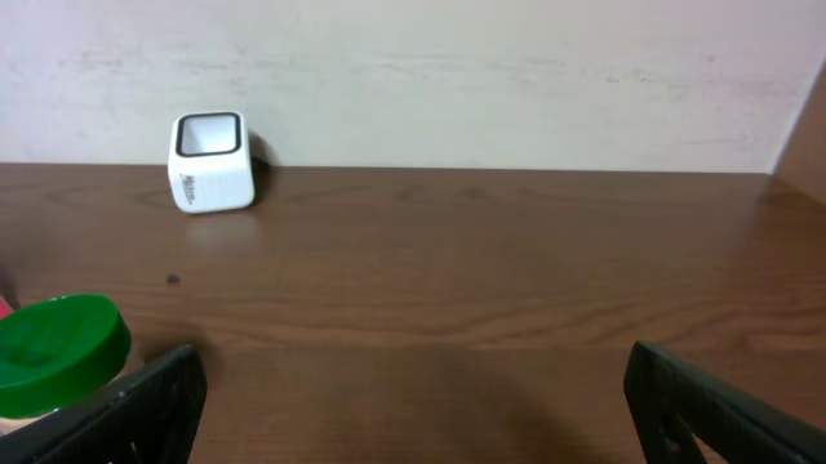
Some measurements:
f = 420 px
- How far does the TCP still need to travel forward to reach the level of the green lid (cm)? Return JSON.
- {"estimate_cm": 9.6}
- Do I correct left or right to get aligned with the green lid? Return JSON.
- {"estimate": "left"}
